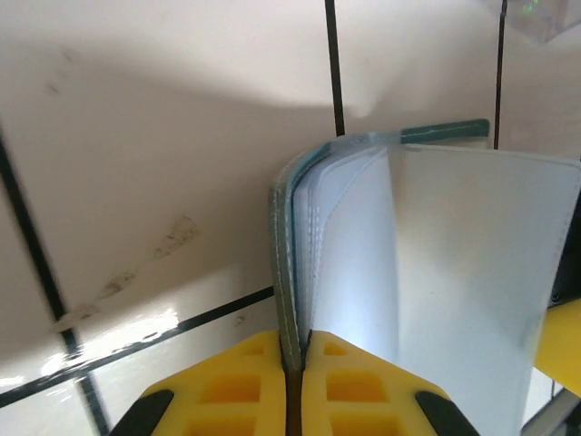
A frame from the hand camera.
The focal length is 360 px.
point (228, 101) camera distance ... 10.7 cm.
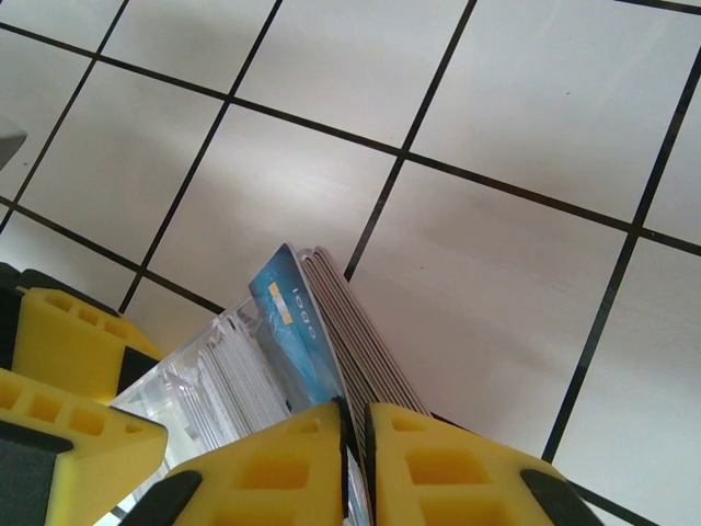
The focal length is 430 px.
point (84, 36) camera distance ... 26.1 cm.
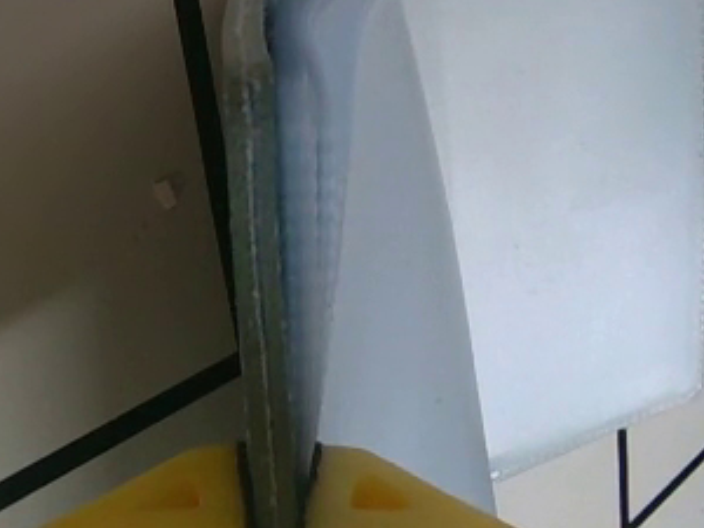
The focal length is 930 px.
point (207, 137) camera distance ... 12.7 cm.
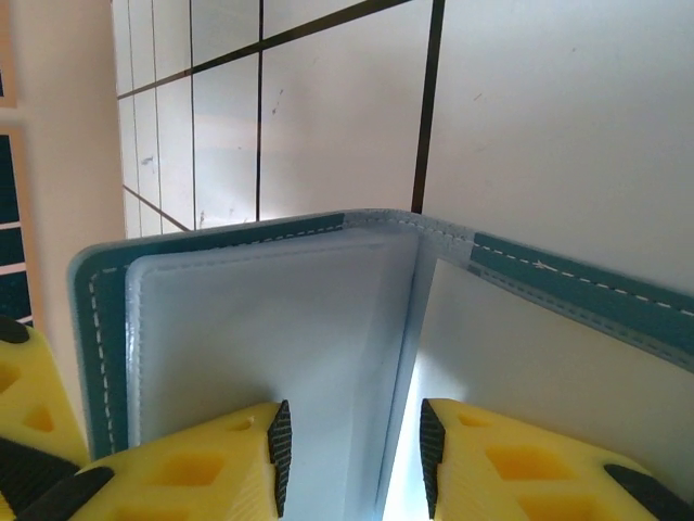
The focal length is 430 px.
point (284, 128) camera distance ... 16.4 cm.
